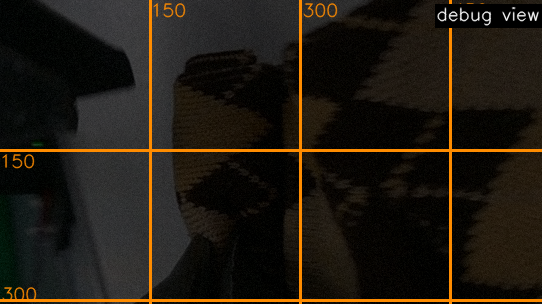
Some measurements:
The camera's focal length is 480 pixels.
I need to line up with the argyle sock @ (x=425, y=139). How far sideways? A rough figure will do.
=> 4 cm to the right
